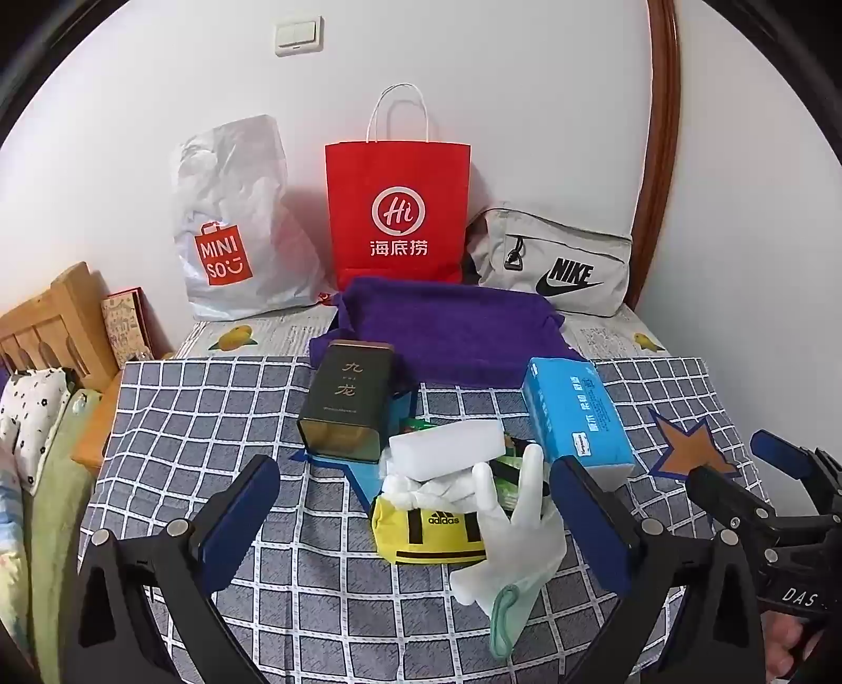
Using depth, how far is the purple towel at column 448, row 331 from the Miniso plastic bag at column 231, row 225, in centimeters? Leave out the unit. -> 36.2
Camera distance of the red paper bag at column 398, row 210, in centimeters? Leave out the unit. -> 47.8
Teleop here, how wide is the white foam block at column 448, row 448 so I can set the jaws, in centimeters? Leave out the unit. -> 3.8
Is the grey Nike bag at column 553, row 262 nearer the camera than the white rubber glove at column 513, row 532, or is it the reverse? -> white rubber glove
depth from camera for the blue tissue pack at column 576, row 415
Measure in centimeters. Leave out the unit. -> 29.5
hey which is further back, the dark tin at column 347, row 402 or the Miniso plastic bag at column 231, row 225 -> Miniso plastic bag
